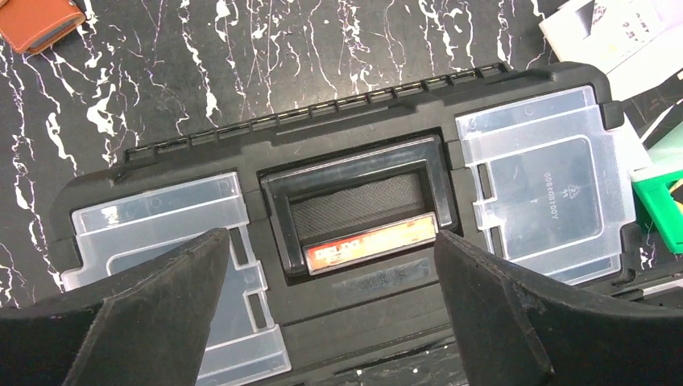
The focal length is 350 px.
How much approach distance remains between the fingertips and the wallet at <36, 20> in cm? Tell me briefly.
Approx. 29.4cm.
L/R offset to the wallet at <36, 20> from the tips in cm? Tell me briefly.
My estimate is 31.3cm to the left.
